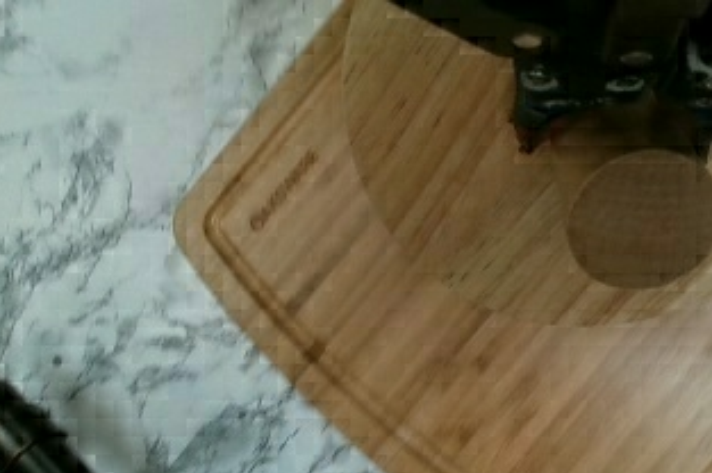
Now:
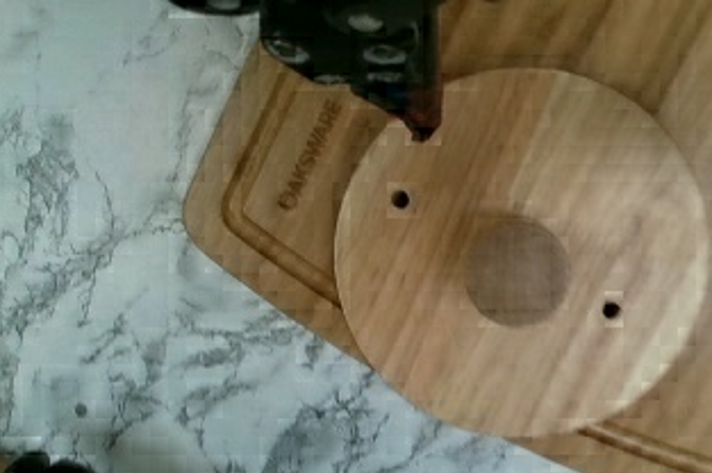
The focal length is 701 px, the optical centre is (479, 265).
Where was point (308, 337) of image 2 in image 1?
[248, 345]
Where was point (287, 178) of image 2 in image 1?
[263, 204]
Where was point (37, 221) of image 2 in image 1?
[72, 200]
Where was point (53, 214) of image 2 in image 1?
[86, 197]
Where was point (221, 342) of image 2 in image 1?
[180, 331]
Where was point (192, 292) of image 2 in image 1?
[170, 284]
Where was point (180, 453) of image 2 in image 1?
[124, 418]
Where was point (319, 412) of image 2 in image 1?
[241, 413]
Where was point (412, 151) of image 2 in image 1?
[356, 199]
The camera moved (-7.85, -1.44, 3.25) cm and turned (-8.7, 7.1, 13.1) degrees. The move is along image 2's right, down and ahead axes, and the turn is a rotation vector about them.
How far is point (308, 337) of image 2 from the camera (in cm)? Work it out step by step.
In image 1: (248, 345)
Lens distortion: small
With the camera's turn undone = (248, 345) rotated by (8.7, -7.1, -13.1) degrees = (164, 303)
Shift in x = 164 − 308 = -144 px
Pixels from centre = 164 − 479 = -315 px
Depth = (focal length × move right − pixels from centre × move ahead) / shift = (701 × (-7.85) − (-315) × 3.25) / (-144) = (-5502.85 − (-1023.75)) / (-144) = -4479.1 / (-144) = 31.1 cm
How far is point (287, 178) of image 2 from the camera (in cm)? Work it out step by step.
In image 1: (263, 204)
Lens distortion: small
With the camera's turn undone = (263, 204) rotated by (8.7, -7.1, -13.1) degrees = (137, 155)
Shift in x = 137 − 287 = -150 px
Pixels from centre = 137 − 479 = -342 px
Depth = (focal length × move right − pixels from centre × move ahead) / shift = (701 × (-7.85) − (-342) × 3.25) / (-150) = (-5502.85 − (-1111.5)) / (-150) = -4391.35 / (-150) = 29.3 cm
